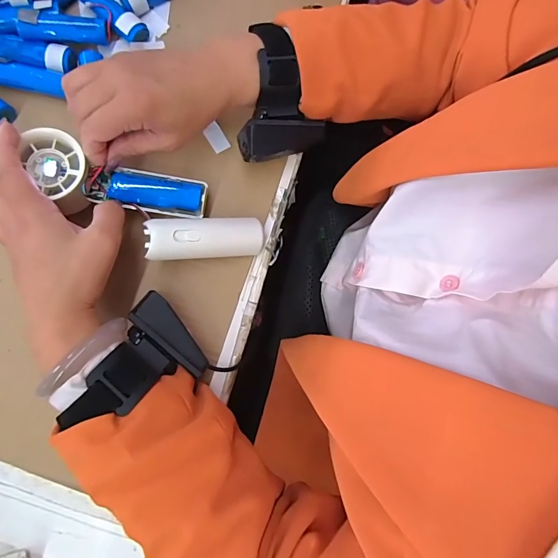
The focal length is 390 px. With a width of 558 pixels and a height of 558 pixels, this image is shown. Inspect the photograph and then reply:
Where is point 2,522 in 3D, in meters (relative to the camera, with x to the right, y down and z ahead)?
(-0.213, 0.184, 0.301)

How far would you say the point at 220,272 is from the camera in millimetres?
330

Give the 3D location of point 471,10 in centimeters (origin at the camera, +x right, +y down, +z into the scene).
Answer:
(15.1, -21.3, 29.5)

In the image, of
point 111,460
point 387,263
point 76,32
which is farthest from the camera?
point 76,32

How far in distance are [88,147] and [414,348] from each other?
0.838 feet

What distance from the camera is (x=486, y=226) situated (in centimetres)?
24.2

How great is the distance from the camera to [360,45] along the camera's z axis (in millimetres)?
279

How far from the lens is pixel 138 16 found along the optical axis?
322 mm

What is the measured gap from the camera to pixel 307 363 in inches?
11.79

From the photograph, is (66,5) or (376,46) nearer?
(376,46)

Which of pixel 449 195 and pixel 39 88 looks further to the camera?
pixel 39 88

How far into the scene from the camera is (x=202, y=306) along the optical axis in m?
0.326

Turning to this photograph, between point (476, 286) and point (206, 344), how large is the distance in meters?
0.202

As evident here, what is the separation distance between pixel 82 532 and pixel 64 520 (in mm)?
17

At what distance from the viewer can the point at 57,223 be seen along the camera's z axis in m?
0.249

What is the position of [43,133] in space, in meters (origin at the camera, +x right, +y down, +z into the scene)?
(-0.180, -0.112, 0.269)

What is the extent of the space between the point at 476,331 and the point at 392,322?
0.172ft

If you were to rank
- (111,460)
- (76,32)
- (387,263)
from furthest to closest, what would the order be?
(76,32), (387,263), (111,460)

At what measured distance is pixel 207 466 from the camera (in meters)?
0.254

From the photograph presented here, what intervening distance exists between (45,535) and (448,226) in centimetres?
36.9

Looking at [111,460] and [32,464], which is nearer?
[111,460]

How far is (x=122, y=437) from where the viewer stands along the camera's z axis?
0.236 m

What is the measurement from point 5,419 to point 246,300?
212 mm
